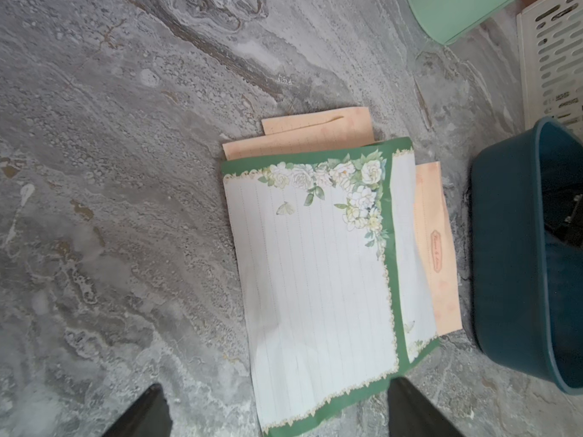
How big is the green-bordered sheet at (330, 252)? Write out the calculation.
Physical size ~ 16.6 cm
Opposite edges: (316, 153), (352, 403)
Size in pixels = sqrt((352 - 316)**2 + (403 - 153)**2) = 253 px
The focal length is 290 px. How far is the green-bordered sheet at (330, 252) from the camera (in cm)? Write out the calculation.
Distance from the camera = focal length * physical size / size in pixels = 290 * 16.6 / 253 = 19.0 cm
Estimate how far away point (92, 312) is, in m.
0.145
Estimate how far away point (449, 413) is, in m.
0.264
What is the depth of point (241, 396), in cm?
17.5
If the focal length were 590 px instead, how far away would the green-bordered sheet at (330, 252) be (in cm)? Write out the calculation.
Distance from the camera = focal length * physical size / size in pixels = 590 * 16.6 / 253 = 38.7 cm
